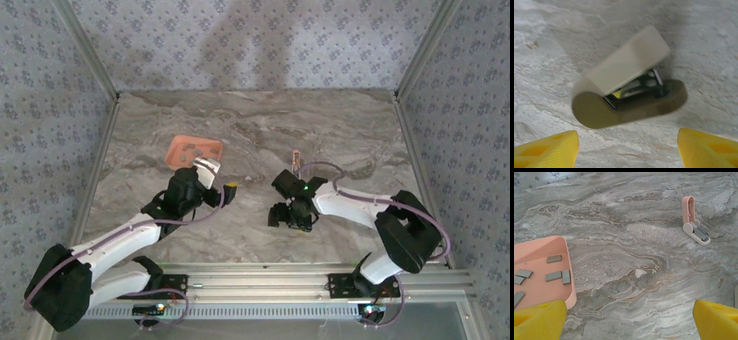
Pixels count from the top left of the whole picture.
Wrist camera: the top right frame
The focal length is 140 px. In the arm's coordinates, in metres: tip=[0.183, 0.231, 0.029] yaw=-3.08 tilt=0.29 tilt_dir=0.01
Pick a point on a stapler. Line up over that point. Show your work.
Stapler: at (626, 87)
Where the gripper would land: (633, 119)
Offset right in the image ≈ 0.000 m
Offset up in the image ≈ 0.038 m
Image right, in the arm's axes = (cos(yaw), sin(yaw)) = (cos(-3.08), sin(-3.08)) = (-0.998, -0.062)
Image up, in the arm's axes = (-sin(yaw), cos(yaw)) = (0.062, -0.998)
Move = offset right · image right + offset up · image up = 0.000 · (-0.998, -0.062) + 0.038 · (0.062, -0.998) = (0.002, -0.038) m
New position = tip + move = (0.183, 0.231) + (0.002, -0.038) = (0.185, 0.193) m
Length of the move = √(0.002² + (-0.038)²) = 0.038 m
Already lined up (within 0.02 m)? 0.038 ≥ 0.02, so no
